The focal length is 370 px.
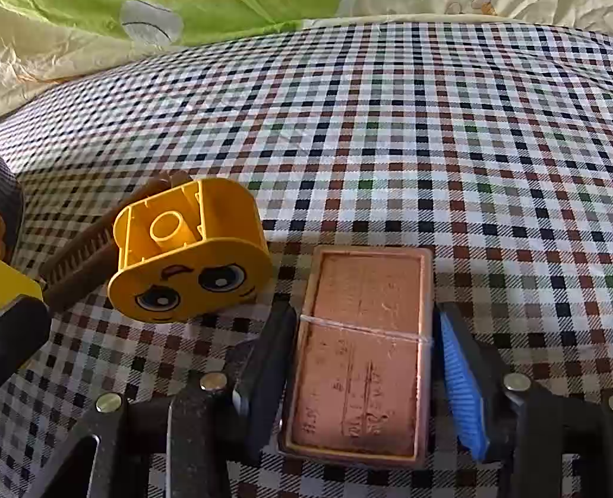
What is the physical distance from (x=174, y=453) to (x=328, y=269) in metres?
0.079

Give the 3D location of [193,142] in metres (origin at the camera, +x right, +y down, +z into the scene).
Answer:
(-0.072, -0.064, 0.213)

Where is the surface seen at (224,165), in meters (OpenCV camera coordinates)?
(-0.046, -0.045, 0.194)

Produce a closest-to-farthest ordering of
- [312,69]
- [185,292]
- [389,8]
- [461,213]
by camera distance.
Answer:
[185,292] < [461,213] < [312,69] < [389,8]

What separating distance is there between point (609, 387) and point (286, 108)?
0.224 metres

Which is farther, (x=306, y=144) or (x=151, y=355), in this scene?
(x=306, y=144)

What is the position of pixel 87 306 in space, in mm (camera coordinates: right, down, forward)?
(-109, 30, 155)

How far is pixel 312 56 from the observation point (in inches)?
9.83

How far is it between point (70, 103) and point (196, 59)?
15.7cm

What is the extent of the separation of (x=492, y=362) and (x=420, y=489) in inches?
1.94

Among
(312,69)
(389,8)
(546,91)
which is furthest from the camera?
(389,8)

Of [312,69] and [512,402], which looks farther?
[312,69]

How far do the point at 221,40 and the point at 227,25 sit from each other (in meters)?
0.016

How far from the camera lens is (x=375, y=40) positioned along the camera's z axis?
0.826 ft

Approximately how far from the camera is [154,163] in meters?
0.209

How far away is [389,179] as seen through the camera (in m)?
0.165

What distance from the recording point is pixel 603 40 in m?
0.202

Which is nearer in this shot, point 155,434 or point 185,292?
point 155,434

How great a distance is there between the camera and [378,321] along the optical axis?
0.357ft

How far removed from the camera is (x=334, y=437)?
0.302ft

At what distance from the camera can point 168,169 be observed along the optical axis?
20.2 centimetres

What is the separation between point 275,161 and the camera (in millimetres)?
188

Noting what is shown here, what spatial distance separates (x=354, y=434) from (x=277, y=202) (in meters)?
0.111
